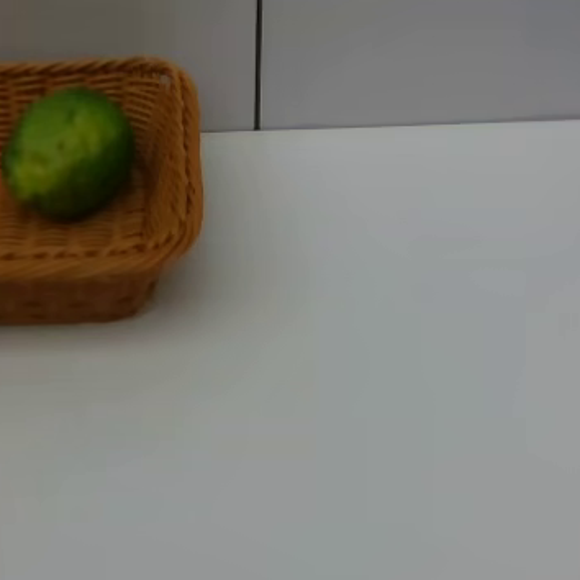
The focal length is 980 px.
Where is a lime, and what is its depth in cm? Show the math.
Location: (71, 146)
Edge pixels: (41, 212), (101, 93)
Span in the image = √((101 − 41)² + (212 − 93)²) = 133 px
Actual span ≈ 7.9 cm
Depth = focal length × actual span ÷ span in the image = 980 × 7.9 ÷ 133 = 58.2 cm
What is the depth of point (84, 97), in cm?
57.8
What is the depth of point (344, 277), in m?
0.581
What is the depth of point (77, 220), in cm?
59.8
